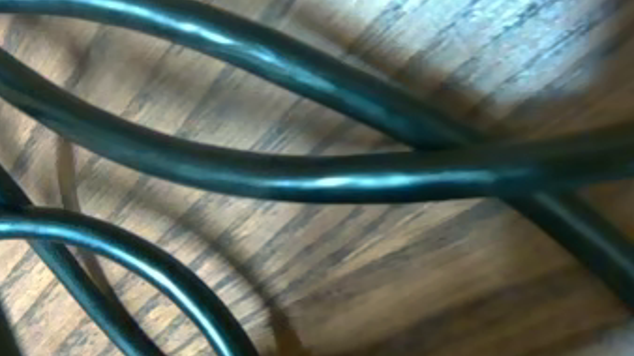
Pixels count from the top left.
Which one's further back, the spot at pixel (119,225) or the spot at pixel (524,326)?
The spot at pixel (119,225).
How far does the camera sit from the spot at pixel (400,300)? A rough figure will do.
8cm.
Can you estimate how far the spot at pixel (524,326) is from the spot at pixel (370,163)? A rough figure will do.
3cm.
